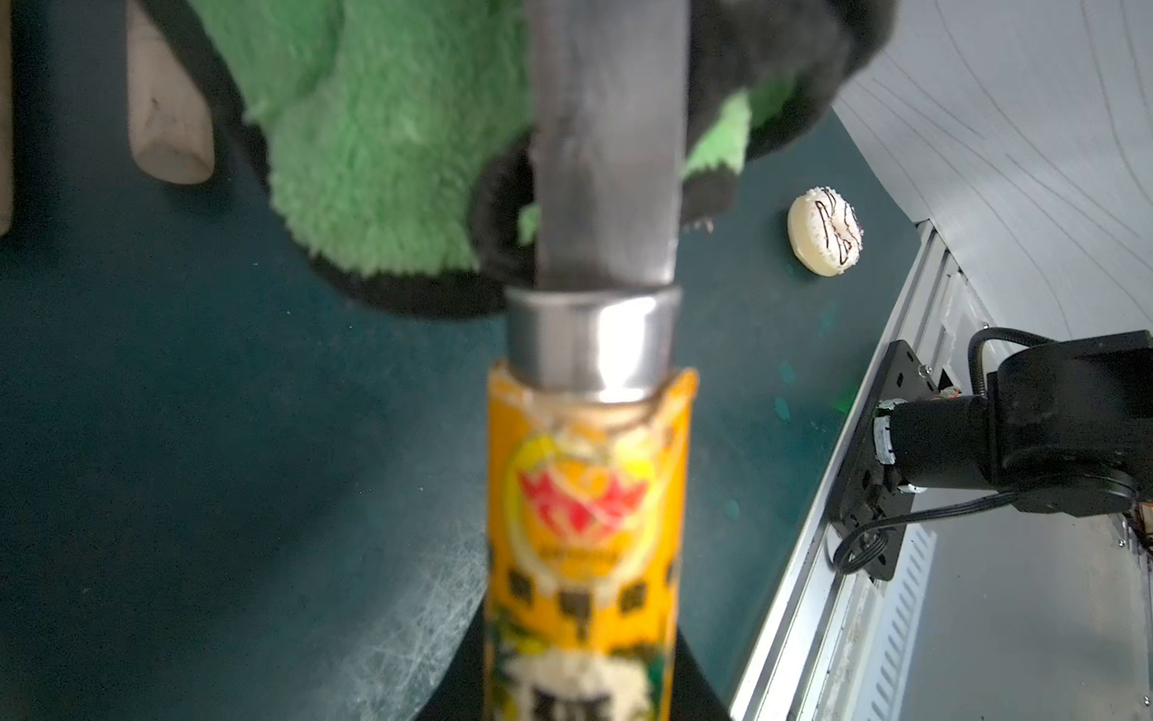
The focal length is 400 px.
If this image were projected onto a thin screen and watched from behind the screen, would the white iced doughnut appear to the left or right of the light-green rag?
Left
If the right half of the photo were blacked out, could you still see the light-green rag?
Yes
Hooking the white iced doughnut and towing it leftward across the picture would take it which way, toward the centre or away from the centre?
Toward the centre
